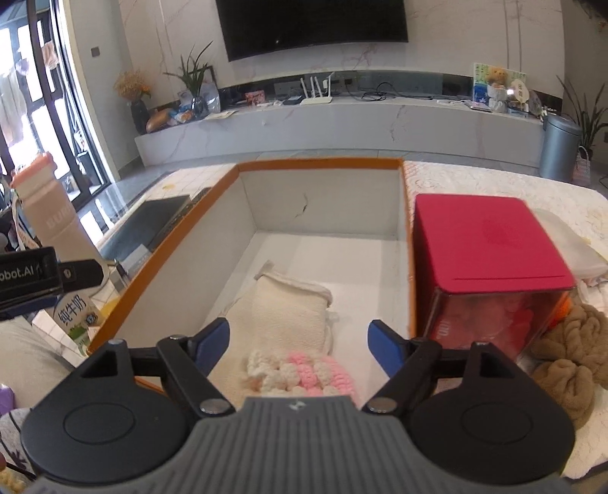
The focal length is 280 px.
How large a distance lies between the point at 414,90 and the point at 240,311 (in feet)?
5.842

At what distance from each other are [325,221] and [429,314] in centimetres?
22.0

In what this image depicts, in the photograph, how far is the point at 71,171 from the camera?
165.8cm

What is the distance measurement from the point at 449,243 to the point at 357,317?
0.419 ft

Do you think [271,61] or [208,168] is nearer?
[208,168]

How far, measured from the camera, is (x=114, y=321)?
0.177m

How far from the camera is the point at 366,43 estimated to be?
1.328 metres

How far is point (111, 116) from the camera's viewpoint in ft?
5.862

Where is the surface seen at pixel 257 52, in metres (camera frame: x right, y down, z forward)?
(-0.267, -1.288, 1.452)

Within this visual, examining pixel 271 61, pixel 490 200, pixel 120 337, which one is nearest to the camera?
pixel 120 337

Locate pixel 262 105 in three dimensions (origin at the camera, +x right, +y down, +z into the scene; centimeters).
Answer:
(-25.3, -100.1, 169.4)

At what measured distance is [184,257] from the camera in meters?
0.260

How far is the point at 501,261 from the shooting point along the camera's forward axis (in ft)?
0.508

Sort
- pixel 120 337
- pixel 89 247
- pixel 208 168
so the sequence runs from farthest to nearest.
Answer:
1. pixel 208 168
2. pixel 89 247
3. pixel 120 337

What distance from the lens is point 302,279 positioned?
1.053 ft

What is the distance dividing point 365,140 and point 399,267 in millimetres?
1450

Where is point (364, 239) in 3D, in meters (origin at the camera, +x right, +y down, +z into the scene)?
(0.082, -0.021, 0.357)

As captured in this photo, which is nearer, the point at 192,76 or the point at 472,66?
the point at 472,66

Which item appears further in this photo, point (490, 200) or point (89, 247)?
point (89, 247)

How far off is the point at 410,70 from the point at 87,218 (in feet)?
7.933

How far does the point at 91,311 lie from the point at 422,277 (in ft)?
1.271

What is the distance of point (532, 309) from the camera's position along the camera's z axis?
15.0cm

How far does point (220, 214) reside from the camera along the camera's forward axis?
317 millimetres
